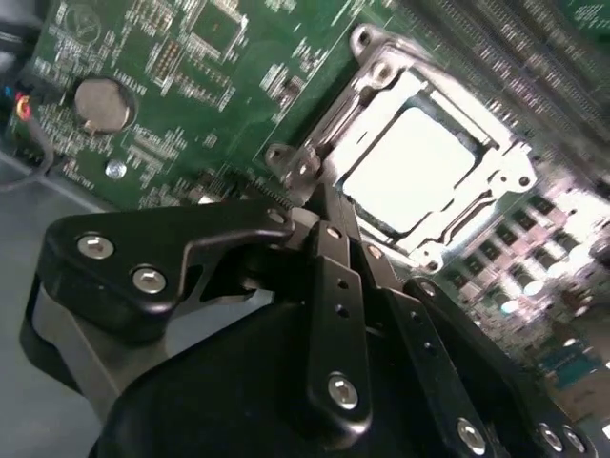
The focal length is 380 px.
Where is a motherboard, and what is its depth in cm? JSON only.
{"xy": [195, 102], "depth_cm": 15.2}
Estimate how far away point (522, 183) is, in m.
0.170
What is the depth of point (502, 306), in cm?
19.2
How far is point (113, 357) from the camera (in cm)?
6.5
